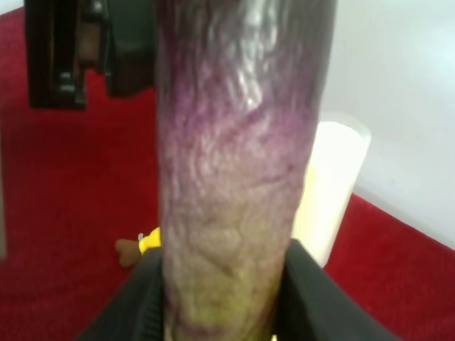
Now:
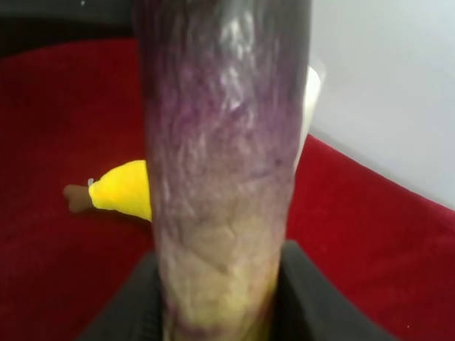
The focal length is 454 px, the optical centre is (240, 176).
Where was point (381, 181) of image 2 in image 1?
[424, 239]
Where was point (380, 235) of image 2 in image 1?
[425, 295]
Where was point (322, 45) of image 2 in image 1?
[362, 106]
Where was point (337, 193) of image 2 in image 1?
[380, 251]
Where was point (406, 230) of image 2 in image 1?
[452, 290]
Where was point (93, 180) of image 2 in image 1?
[143, 235]
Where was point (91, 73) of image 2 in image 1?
[142, 132]
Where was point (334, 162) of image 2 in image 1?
[375, 219]
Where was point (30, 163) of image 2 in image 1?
[84, 217]
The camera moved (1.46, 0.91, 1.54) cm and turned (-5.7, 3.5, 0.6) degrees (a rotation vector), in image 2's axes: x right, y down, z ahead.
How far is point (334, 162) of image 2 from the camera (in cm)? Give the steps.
In image 1: (375, 219)
Lens distortion: small
With the camera's turn undone = (375, 219) rotated by (5.7, -3.5, -0.6) degrees = (345, 172)
Disparity in x = 345 - 334 = 11 px
Pixels from centre = 345 - 240 = 105 px
Depth = (focal length * move right - pixels from centre * move ahead) / disparity = (454 * 1.46 - 105 * 1.54) / 11 = (662.84 - 161.7) / 11 = 501.14 / 11 = 45.6 cm
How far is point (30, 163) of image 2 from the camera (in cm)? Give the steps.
In image 1: (84, 217)
Lens distortion: small
With the camera's turn undone = (84, 217) rotated by (5.7, -3.5, -0.6) degrees = (53, 174)
Disparity in x = 53 - 30 = 23 px
Pixels from centre = 53 - 240 = -187 px
Depth = (focal length * move right - pixels from centre * move ahead) / disparity = (454 * 1.46 - (-187) * 1.54) / 23 = (662.84 - (-287.98)) / 23 = 950.82 / 23 = 41.3 cm
